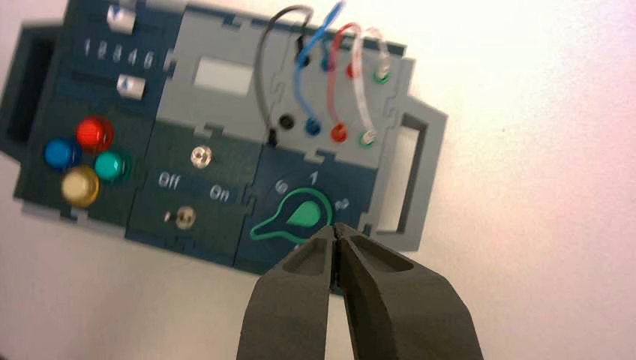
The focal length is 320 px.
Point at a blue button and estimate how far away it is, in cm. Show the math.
Location: (62, 153)
Opposite edges: (62, 139), (62, 169)
Apparent size = 169 - 139 = 30 px
Actual size: about 2.6 cm
Distance from the camera = focal length * actual size / apparent size = 320 * 2.6 / 30 = 27.7 cm
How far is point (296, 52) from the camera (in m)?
0.275
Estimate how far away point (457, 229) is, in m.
0.341
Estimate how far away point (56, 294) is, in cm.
36.5
